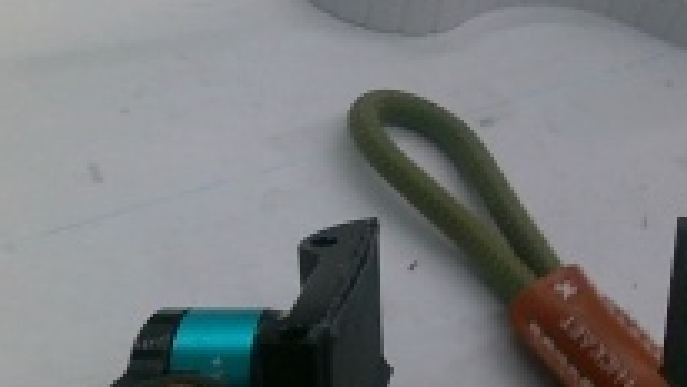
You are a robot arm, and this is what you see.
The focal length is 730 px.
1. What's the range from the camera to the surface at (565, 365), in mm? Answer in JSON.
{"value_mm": 131}
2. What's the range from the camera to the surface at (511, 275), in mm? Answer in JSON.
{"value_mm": 146}
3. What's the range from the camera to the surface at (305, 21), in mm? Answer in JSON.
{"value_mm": 210}
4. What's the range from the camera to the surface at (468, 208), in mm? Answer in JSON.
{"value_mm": 157}
